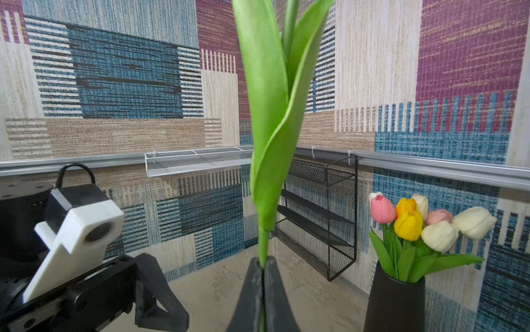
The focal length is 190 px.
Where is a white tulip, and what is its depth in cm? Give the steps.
Location: (439, 234)
Edge pixels: (429, 247), (449, 223)
Size in pixels = √((449 − 429)² + (247 − 223)²) = 31 px
Real size ≈ 4.2 cm
Depth = focal length × real size ÷ size in pixels = 190 × 4.2 ÷ 31 = 25.7 cm
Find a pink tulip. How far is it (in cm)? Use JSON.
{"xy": [381, 210], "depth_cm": 32.0}
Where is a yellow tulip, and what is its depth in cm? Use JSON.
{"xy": [407, 226], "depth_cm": 28.7}
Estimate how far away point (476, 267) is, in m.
0.37
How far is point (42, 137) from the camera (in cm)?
46.5
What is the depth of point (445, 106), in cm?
36.6
